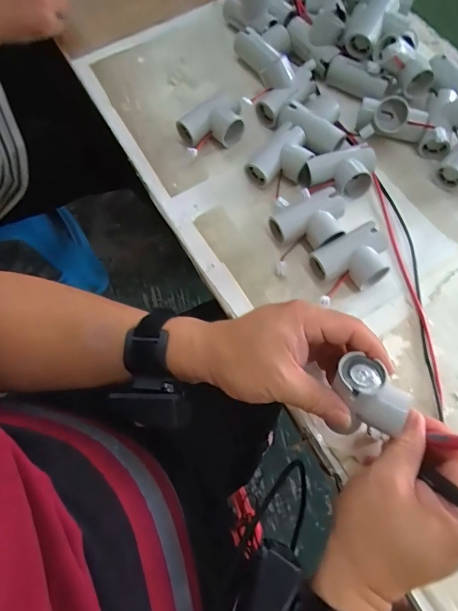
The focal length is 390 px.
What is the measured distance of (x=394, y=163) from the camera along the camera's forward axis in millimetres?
430

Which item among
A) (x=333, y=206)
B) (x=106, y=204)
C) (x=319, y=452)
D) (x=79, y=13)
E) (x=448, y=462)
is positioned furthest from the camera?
(x=106, y=204)

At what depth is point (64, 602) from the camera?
227 millimetres

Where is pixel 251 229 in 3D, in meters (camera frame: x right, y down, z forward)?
(0.024, -0.081, 0.410)

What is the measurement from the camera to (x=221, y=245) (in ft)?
1.342

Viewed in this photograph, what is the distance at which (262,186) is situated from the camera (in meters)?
0.426

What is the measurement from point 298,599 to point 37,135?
835 millimetres

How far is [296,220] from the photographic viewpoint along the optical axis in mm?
395

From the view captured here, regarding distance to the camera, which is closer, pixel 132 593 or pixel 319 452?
pixel 132 593

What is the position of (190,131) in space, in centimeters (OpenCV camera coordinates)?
(-4.5, -20.3, 44.9)

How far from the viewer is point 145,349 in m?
0.315

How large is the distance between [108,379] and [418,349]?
286mm

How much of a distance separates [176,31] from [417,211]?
0.405m

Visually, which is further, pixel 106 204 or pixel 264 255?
pixel 106 204

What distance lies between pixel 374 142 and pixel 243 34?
0.724 feet

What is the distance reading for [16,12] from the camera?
16.86 inches

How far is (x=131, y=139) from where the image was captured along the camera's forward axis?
449 mm

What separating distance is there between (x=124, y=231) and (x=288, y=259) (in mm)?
1031

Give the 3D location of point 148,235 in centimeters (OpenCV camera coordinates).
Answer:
(-26.4, -23.2, 128.4)

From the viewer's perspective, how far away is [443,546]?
238 mm

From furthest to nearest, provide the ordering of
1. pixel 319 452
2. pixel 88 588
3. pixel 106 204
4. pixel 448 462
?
pixel 106 204 > pixel 319 452 > pixel 448 462 > pixel 88 588

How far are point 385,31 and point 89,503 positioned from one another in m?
0.538

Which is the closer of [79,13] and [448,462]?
[448,462]
